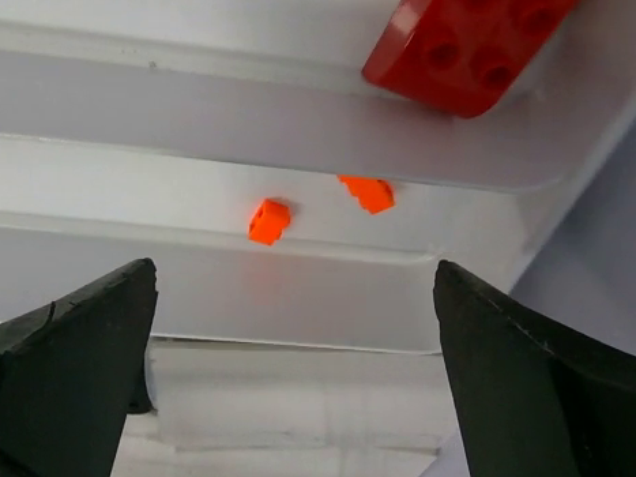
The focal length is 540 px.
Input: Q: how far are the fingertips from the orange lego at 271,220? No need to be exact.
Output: 2 inches
